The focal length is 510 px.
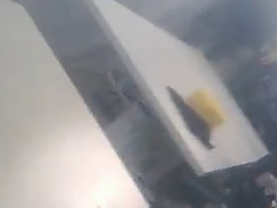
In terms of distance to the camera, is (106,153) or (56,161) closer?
(56,161)

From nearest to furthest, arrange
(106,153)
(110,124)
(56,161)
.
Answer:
(56,161) → (106,153) → (110,124)

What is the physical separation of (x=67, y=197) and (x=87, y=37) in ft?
3.511

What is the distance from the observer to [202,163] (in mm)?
1417

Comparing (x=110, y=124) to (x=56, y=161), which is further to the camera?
(x=110, y=124)

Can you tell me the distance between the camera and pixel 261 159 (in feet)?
5.940

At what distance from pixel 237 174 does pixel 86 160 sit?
106.2 centimetres

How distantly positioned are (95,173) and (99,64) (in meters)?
0.917

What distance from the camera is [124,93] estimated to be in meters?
1.680

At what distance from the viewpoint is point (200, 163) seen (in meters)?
1.417

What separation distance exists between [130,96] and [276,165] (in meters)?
0.588

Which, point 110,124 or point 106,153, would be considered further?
point 110,124

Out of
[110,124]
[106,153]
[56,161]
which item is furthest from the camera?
[110,124]

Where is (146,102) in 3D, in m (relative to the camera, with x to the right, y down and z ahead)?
(0.024, -0.003, 1.570)

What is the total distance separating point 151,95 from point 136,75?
8.1 cm

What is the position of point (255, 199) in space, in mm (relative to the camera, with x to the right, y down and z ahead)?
(431, 351, 1835)

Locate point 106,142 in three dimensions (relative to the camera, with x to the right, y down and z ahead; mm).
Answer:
(-60, 74, 993)

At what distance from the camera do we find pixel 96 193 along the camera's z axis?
2.693 feet

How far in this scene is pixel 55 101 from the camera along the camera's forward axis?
0.948m

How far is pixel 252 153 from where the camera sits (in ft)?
6.947

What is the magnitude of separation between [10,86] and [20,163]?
6.82 inches

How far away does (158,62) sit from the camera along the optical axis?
6.077ft

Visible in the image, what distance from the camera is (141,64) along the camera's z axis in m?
1.639
